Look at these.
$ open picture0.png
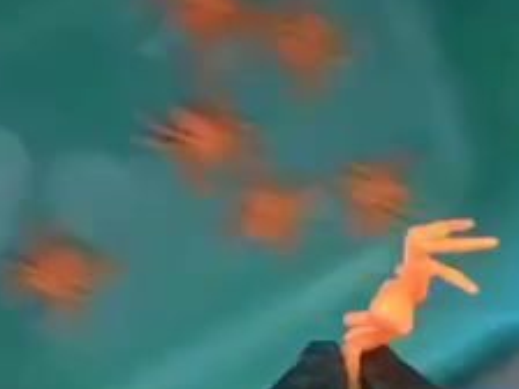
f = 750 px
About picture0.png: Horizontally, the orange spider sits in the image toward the left.
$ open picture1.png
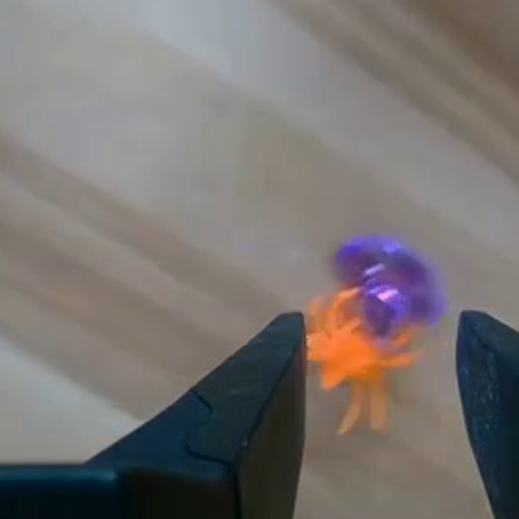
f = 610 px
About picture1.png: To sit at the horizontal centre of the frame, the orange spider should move left.
